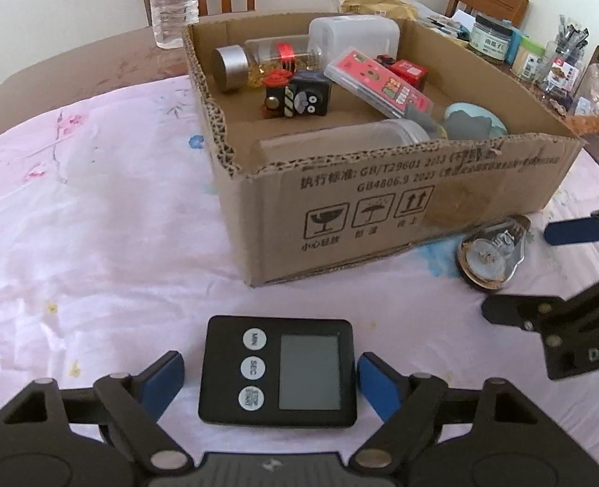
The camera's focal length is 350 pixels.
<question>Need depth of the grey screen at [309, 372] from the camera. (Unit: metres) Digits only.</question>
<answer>0.14</answer>
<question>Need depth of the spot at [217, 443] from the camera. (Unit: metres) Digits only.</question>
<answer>0.13</answer>
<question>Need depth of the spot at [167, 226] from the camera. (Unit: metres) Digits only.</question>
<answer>0.20</answer>
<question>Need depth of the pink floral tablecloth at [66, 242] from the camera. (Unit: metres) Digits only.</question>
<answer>0.18</answer>
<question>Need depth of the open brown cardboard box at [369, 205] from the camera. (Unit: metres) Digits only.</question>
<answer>0.15</answer>
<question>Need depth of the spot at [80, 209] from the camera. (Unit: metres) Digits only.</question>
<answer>0.20</answer>
